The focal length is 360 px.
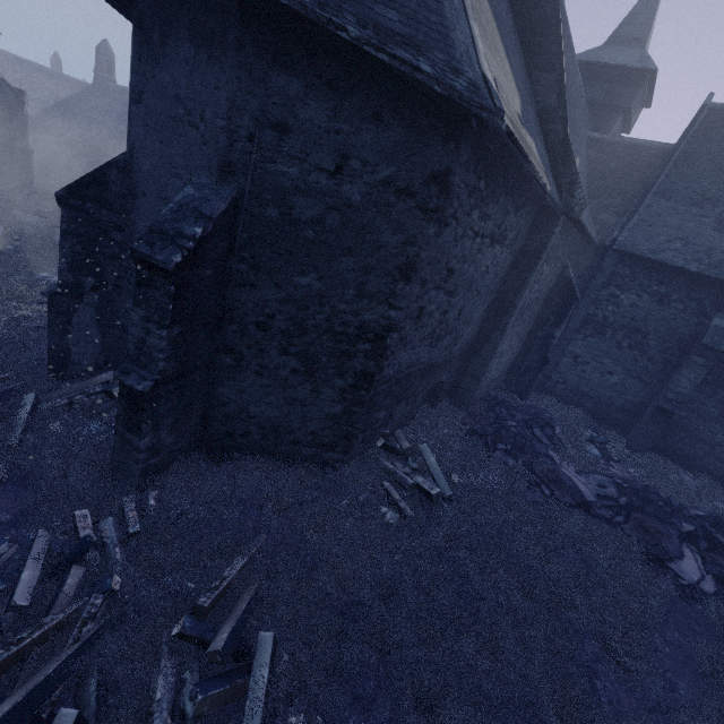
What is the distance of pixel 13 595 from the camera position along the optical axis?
13.5 feet

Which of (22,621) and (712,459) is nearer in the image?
(22,621)

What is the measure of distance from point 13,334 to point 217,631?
861 cm

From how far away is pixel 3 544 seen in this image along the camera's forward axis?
4.79 meters

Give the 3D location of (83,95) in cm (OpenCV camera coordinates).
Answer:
(-3137, -2997, 4072)

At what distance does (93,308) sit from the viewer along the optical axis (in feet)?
24.0

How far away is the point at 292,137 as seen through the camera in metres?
5.08

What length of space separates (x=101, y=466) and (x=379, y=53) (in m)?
7.39

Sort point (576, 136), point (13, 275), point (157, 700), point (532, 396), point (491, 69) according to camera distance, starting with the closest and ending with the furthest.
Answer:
point (157, 700), point (491, 69), point (13, 275), point (576, 136), point (532, 396)

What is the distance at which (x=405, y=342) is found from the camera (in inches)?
291

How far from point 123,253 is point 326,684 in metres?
7.84

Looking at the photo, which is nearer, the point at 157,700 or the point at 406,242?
the point at 157,700

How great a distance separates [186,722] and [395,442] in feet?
22.1

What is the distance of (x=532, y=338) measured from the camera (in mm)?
14664

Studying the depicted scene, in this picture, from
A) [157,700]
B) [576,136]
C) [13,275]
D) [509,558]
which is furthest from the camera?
[576,136]

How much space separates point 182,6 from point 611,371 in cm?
1720

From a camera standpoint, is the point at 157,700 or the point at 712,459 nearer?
the point at 157,700

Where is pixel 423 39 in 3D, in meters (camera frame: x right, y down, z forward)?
(0.83, -4.35, 4.88)

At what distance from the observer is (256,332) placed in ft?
20.4

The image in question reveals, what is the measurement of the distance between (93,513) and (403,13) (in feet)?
26.8

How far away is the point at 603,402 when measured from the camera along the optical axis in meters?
15.4

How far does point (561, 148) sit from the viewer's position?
972 cm

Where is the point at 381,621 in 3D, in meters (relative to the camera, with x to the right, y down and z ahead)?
(0.29, 3.75, 5.22)
